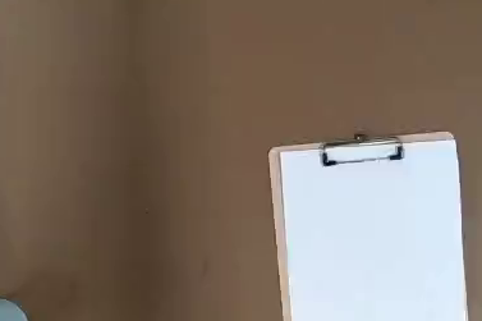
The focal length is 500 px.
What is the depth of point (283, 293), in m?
0.603
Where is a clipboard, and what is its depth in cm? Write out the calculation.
Pixel: (366, 206)
Endpoints: (278, 271), (462, 256)
Size in the image = √((462 - 278)² + (271 - 256)²) = 185 px
Actual size ≈ 22.2 cm
Depth = focal length · actual size / size in the image = 500 · 22.2 / 185 = 60.0 cm
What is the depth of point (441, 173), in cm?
59.4
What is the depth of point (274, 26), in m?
0.598
